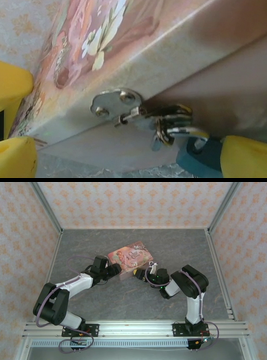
1. whats the distance gripper tips -> the small teal padlock at (199, 153)
Options: 7 cm | 3 cm
3 cm
2. What's the distance between the gripper's fingertips and the metal hasp at (115, 103)?
Options: 4 cm | 2 cm
2 cm
